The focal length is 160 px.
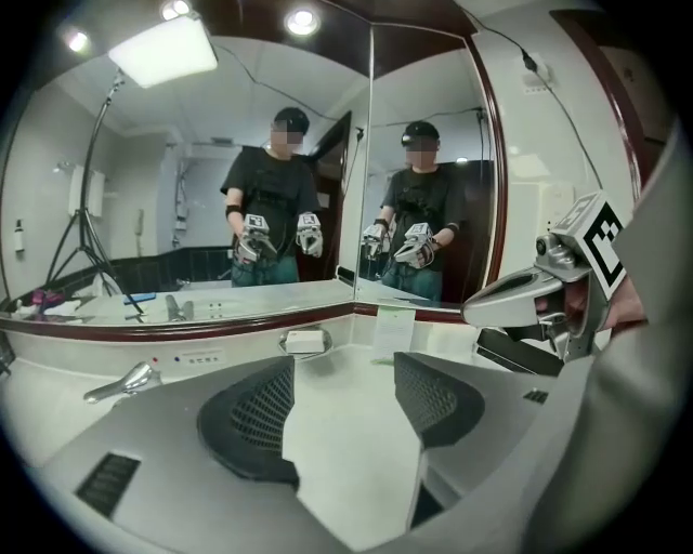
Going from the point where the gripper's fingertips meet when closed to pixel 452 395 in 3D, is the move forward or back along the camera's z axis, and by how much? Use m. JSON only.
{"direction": "back", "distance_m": 0.062}

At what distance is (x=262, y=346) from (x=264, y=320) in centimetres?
6.3

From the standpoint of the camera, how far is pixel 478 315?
134 mm

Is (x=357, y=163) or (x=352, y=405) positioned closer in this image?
(x=352, y=405)

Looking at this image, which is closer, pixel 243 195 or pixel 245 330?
pixel 245 330

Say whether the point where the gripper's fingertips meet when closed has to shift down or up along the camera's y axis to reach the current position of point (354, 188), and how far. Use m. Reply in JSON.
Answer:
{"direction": "up", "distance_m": 0.542}

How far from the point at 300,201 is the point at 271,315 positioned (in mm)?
773

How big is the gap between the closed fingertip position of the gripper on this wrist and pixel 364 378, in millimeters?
289

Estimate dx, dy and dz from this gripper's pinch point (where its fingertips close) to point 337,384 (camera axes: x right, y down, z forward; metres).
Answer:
(-0.019, 0.181, 0.199)

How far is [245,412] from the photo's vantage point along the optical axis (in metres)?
0.048

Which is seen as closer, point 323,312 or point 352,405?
point 352,405

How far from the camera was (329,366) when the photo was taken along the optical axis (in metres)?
0.362

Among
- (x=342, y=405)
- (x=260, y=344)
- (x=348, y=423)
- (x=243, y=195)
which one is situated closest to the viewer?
(x=348, y=423)

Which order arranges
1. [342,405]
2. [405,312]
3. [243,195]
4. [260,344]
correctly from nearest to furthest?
[342,405] → [260,344] → [405,312] → [243,195]

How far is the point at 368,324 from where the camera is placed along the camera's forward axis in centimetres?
41.7

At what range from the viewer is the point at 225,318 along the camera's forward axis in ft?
0.904

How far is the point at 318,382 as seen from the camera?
31.1 cm

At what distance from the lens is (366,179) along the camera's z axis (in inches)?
14.23

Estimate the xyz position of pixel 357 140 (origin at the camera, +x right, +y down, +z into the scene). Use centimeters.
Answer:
(8.4, -73.2, 72.8)

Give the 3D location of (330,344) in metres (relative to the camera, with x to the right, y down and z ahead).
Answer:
(-0.024, 0.144, 0.321)

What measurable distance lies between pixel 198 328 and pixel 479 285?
0.662m

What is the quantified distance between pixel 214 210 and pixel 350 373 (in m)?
2.410

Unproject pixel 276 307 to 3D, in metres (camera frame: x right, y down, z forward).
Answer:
(-0.270, 0.135, 0.637)

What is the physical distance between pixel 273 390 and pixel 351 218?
924 millimetres

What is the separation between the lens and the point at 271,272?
0.916 meters

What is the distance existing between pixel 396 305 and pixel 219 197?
241.1cm

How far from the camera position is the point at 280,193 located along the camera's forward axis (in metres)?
0.817
